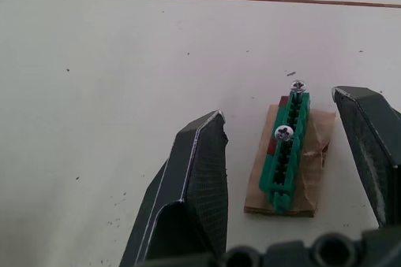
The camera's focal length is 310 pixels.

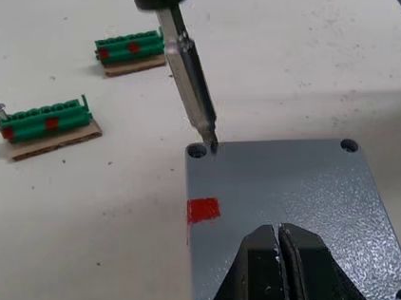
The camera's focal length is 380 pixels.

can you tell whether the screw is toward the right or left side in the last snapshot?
Left
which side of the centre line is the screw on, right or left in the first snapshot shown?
Right
